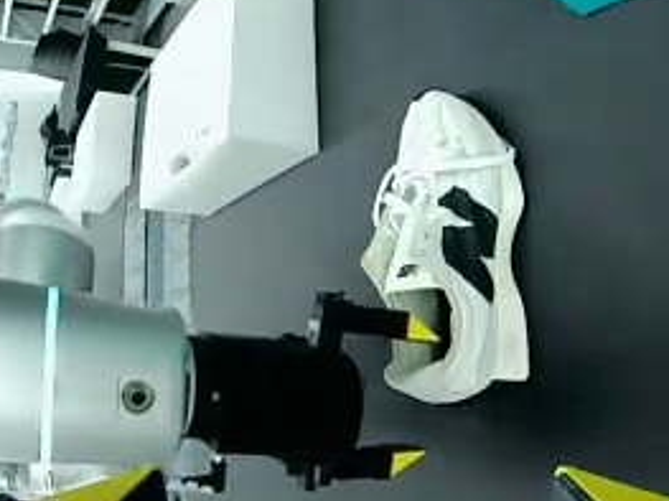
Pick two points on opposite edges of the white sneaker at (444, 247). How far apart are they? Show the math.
Real size ≈ 12.5 cm
Opposite edges: (367, 250), (509, 245)
Apparent size = √((509 − 367)² + (250 − 245)²) = 142 px
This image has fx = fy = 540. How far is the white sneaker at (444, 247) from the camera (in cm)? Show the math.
Depth = focal length × real size / apparent size = 540 × 12.5 / 142 = 47.5 cm
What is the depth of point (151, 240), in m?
1.340
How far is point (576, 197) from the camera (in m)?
0.419
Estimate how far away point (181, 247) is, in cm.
111.6
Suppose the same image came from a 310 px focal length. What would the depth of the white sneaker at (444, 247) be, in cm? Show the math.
Depth = focal length × real size / apparent size = 310 × 12.5 / 142 = 27.3 cm
